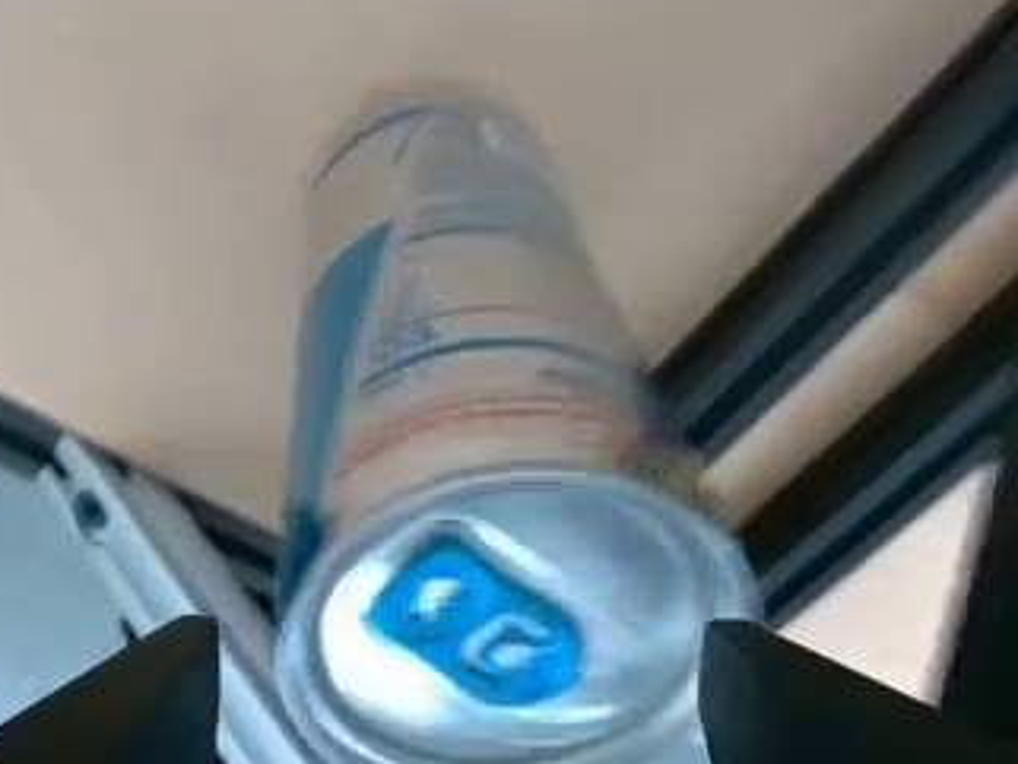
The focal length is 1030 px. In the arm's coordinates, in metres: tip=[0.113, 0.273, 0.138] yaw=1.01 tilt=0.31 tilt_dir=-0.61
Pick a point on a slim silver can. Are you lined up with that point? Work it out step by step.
Slim silver can: at (509, 562)
Going straight down, the gripper lands at: (471, 627)
Offset right in the picture: about 0.004 m
Offset up in the picture: about 0.006 m
Picture right, in the arm's axes = (cos(yaw), sin(yaw)) = (cos(1.01), sin(1.01)) = (0.532, 0.847)
Picture up, in the arm's axes = (-sin(yaw), cos(yaw)) = (-0.847, 0.532)
Move = offset right * picture right + offset up * picture up = 0.004 * (0.532, 0.847) + 0.006 * (-0.847, 0.532) = (-0.003, 0.007) m
Target = tip + move = (0.113, 0.273) + (-0.003, 0.007) = (0.110, 0.280) m
Length of the move = sqrt((-0.003)^2 + 0.007^2) = 0.008 m
Lined up (within 0.02 m)? 0.008 < 0.02, so yes
